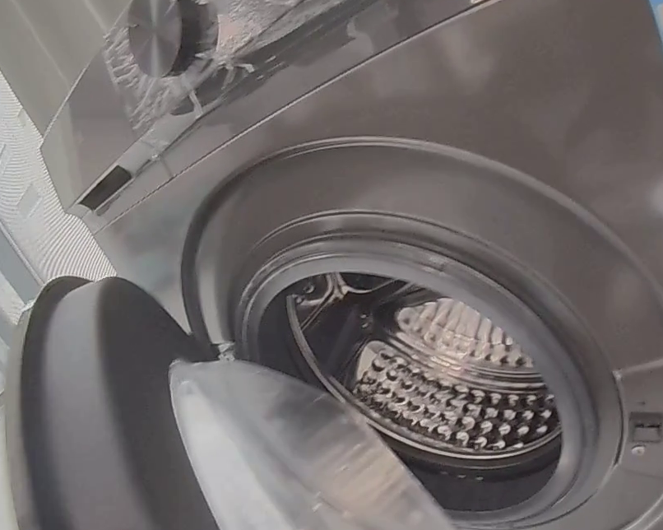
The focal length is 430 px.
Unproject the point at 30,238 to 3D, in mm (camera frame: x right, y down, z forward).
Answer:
(-1653, -200, 2023)

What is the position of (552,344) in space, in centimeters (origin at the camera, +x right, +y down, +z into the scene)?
(13.3, 4.3, 24.5)

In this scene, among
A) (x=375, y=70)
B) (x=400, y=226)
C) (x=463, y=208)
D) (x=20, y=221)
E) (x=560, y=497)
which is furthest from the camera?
(x=20, y=221)

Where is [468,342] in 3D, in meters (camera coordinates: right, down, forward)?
(0.199, 0.107, 0.609)

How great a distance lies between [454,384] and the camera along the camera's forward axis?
55.4 cm

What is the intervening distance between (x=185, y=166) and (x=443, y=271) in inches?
7.63

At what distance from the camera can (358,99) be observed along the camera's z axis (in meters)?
0.217

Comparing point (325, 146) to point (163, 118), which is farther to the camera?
point (163, 118)

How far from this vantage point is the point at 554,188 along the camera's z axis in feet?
0.639

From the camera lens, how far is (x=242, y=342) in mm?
398

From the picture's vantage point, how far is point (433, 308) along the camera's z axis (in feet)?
2.171

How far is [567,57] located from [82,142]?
372mm

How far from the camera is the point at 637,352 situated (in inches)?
8.43

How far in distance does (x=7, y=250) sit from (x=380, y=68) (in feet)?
8.928

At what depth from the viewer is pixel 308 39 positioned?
20.6cm

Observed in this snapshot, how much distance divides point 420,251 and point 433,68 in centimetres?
10.4

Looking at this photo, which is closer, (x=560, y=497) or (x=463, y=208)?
(x=463, y=208)

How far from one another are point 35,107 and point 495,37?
1.199m

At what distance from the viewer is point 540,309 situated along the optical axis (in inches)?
9.39

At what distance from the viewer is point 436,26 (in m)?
0.180

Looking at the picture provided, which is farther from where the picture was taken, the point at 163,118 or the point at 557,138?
the point at 163,118

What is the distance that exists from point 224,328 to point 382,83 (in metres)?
0.287

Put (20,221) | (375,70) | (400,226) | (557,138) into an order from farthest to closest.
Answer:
(20,221) → (400,226) → (375,70) → (557,138)
